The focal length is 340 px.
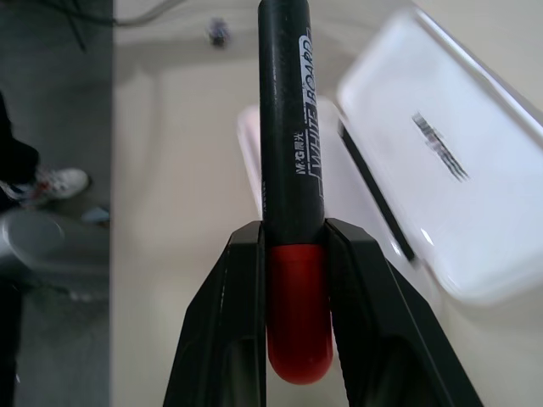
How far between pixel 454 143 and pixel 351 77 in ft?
0.37

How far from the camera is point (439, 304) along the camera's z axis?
21.5cm

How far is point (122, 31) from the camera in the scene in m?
0.42

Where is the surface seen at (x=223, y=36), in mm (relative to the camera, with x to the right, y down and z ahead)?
(-50, -194, 387)

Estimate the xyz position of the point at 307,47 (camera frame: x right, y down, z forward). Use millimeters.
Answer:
(13, -50, 106)

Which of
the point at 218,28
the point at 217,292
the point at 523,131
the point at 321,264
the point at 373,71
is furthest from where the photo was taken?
the point at 218,28

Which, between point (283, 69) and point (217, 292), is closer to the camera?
point (217, 292)

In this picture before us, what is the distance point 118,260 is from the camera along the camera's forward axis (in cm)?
24.7

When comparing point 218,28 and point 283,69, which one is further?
point 218,28

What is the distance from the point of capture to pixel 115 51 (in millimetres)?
402

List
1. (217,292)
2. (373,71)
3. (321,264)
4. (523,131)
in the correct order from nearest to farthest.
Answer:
1. (217,292)
2. (321,264)
3. (523,131)
4. (373,71)

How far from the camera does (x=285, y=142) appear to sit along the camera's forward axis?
96 millimetres

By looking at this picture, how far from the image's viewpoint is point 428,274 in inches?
8.92

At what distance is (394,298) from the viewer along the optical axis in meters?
0.06

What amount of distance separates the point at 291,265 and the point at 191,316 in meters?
0.03

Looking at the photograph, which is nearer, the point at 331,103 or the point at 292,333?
the point at 292,333

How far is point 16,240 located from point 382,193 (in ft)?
1.30

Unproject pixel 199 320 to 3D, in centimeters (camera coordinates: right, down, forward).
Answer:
(-1.2, 2.2, 6.2)

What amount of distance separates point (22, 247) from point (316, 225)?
1.355 ft

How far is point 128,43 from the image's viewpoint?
0.41 metres

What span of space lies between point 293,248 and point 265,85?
52 mm

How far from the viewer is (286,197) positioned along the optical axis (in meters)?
0.09
